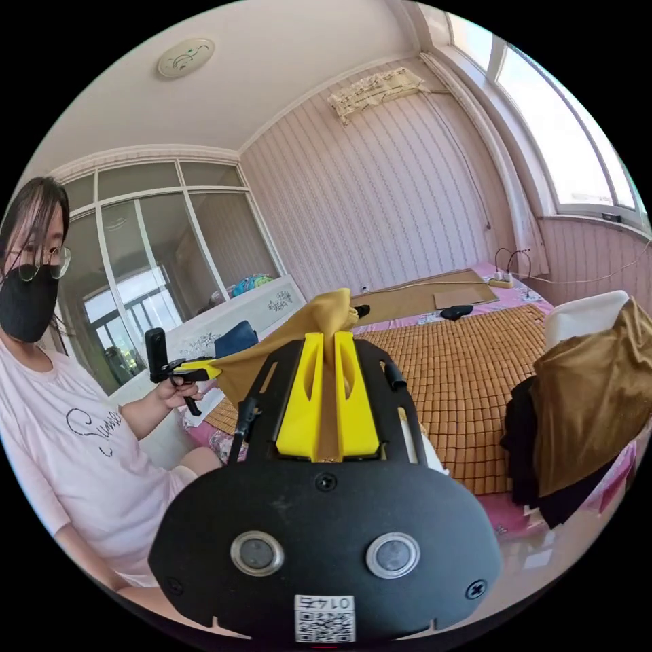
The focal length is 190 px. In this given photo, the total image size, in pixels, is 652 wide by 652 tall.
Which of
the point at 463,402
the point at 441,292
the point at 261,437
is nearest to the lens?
the point at 261,437

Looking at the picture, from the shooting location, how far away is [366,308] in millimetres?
1381

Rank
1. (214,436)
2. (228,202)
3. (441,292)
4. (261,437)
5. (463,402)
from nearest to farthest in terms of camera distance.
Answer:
1. (261,437)
2. (463,402)
3. (214,436)
4. (441,292)
5. (228,202)

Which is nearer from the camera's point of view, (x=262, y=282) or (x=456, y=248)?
(x=456, y=248)

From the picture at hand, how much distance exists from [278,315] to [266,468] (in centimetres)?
195.1

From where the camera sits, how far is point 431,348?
2.240ft

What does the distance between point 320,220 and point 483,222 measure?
163.4 centimetres

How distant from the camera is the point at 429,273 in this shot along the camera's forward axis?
164.9cm

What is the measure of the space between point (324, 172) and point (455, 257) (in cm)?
153.6

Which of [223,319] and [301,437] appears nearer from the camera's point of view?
[301,437]

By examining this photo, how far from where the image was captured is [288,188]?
1.742m

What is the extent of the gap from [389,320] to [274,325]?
1157mm

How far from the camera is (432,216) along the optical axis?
139.2cm

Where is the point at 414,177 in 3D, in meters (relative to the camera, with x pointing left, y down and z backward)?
(-0.786, -1.411, -1.278)

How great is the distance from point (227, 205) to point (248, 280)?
96.8 cm

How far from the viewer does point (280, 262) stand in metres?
2.203

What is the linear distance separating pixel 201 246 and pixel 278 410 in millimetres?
1958

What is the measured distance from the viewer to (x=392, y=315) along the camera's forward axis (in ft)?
3.762

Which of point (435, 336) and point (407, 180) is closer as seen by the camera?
point (435, 336)

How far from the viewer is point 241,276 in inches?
83.71

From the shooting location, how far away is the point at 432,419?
0.412 meters

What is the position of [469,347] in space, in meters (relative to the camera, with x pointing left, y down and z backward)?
(-0.509, 0.049, -0.574)

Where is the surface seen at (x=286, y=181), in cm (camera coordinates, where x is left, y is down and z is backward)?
(45.8, -169.2, -170.6)
